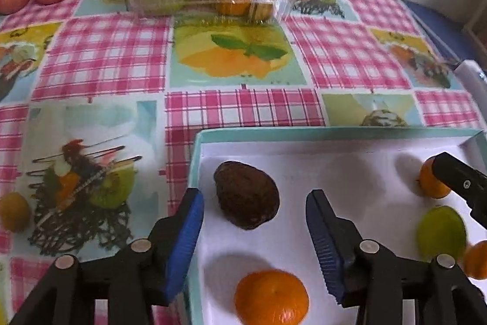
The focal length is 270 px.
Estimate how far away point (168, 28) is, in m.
0.242
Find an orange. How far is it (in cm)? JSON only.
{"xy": [270, 300], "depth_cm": 10.8}
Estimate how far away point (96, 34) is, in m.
0.221
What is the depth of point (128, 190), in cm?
15.8
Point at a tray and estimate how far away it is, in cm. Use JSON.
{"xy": [367, 170], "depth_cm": 19.3}
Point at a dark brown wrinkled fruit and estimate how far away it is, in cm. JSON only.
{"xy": [248, 195], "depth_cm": 14.1}
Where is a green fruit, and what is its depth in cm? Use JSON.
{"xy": [440, 229], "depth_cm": 14.3}
